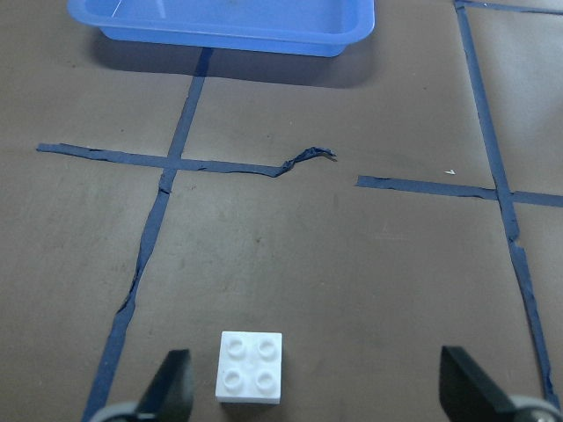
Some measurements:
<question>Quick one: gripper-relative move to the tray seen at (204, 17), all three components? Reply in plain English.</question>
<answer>For the tool tip to get to the tray, move it 88 mm left, 217 mm up and 257 mm forward.</answer>
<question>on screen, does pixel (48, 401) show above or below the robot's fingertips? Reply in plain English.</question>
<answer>In the image, pixel (48, 401) is below the robot's fingertips.</answer>
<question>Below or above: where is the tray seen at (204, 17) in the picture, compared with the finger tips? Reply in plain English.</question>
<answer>In the picture, the tray seen at (204, 17) is above the finger tips.</answer>
